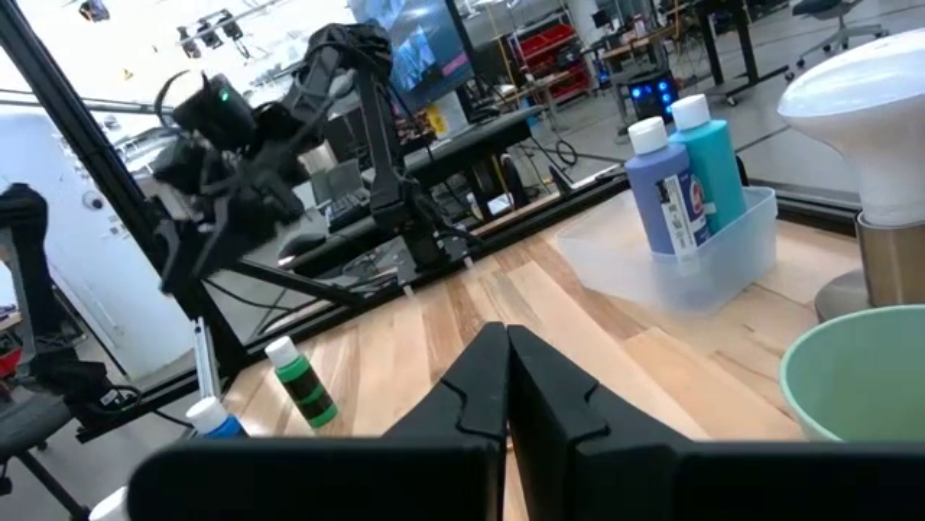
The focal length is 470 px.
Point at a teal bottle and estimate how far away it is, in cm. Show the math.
Position in the image: (701, 135)
Opposite edges: (684, 98), (736, 219)
Size in the image = sqrt((736 - 684)^2 + (219 - 98)^2) = 132 px
True size ≈ 11.2 cm
Depth = focal length * true size / size in the image = 470 * 11.2 / 132 = 39.9 cm
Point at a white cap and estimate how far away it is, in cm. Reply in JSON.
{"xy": [646, 132], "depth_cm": 37.1}
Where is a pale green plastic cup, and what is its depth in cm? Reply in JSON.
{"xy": [853, 366], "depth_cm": 18.3}
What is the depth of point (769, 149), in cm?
306.9
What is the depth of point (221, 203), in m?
0.43
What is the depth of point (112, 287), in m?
3.66
